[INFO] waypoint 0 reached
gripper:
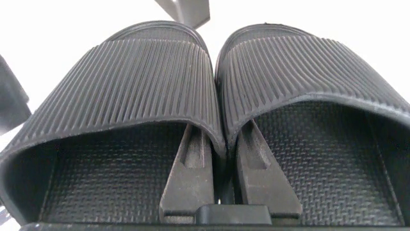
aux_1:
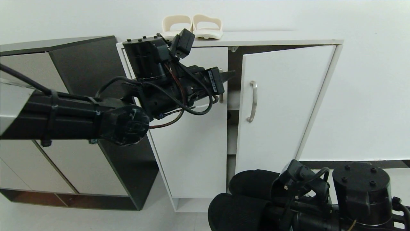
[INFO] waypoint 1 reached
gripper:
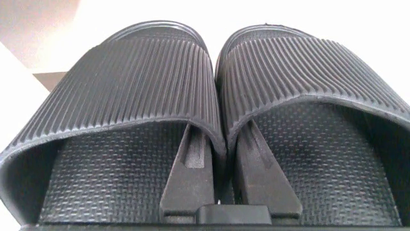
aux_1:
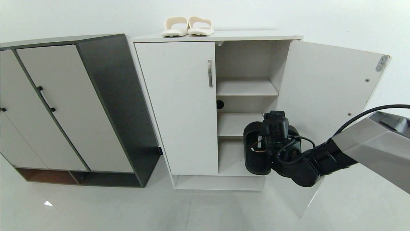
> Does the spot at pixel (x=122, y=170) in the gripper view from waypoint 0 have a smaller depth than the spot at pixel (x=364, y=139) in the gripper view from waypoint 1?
yep
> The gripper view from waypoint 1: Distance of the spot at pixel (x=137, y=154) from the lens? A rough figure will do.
5 inches
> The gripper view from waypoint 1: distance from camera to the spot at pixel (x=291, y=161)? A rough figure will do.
5 inches
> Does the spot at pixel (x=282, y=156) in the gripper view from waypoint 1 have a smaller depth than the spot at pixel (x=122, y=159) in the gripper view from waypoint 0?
nope
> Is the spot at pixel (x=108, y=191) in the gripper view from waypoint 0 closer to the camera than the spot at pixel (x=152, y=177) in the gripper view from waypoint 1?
yep
